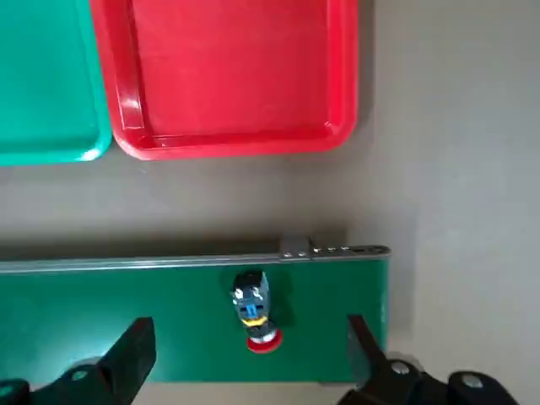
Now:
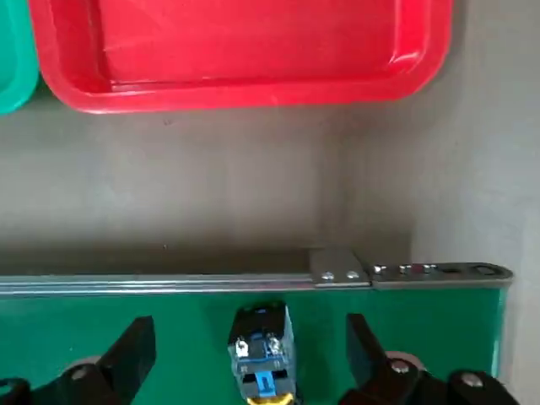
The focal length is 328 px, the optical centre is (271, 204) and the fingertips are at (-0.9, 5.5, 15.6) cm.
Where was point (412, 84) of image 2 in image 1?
[336, 143]
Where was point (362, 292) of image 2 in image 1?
[306, 263]
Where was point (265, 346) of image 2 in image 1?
[251, 292]
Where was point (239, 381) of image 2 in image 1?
[238, 312]
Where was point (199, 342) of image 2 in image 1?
[215, 293]
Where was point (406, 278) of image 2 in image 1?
[331, 255]
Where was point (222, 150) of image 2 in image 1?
[225, 180]
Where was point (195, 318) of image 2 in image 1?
[212, 280]
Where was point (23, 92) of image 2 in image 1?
[102, 147]
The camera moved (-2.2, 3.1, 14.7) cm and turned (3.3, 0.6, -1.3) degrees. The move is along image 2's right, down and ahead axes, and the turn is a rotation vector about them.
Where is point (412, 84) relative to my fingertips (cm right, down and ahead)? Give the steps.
Same point in image 1: (336, 143)
Lens distortion: small
Without the rotation = (336, 143) rotated by (-3.3, -0.6, 1.3) degrees = (333, 164)
Disparity in y = 164 - 84 = 80 px
Pixels from centre = 164 - 204 = -40 px
Depth = (focal length · move down - pixels from centre · move ahead) / disparity = (328 · 3.1 - (-40) · 14.7) / 80 = (1016.8 - (-588)) / 80 = 1604.8 / 80 = 20.1 cm
Right of the camera = (x - centre x) · depth / focal length = (412 - 271) · 20.1 / 328 = 8.6 cm
Down from the camera = (y - centre y) · depth / focal length = (84 - 204) · 20.1 / 328 = -7.4 cm
Offset = (right, down, depth) - fingertips = (8.6, -7.4, 20.1) - (-0.9, 5.5, 15.6) = (9.5, -12.9, 4.5) cm
Between the fingers? no
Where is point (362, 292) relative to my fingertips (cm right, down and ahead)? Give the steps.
Same point in image 1: (306, 263)
Lens distortion: small
Without the rotation = (306, 263) rotated by (-3.3, -0.6, 1.3) degrees = (301, 283)
Disparity in x = 301 - 362 = -61 px
Pixels from centre = 301 - 271 = 30 px
Depth = (focal length · move right - pixels from centre · move ahead) / disparity = (328 · (-2.2) - 30 · 14.7) / (-61) = (-721.6 - 441) / (-61) = -1162.6 / (-61) = 19.1 cm
Right of the camera = (x - centre x) · depth / focal length = (362 - 271) · 19.1 / 328 = 5.3 cm
Down from the camera = (y - centre y) · depth / focal length = (292 - 204) · 19.1 / 328 = 5.1 cm
Offset = (right, down, depth) - fingertips = (5.3, 5.1, 19.1) - (-0.9, 5.5, 15.6) = (6.2, -0.4, 3.5) cm
Between the fingers? no
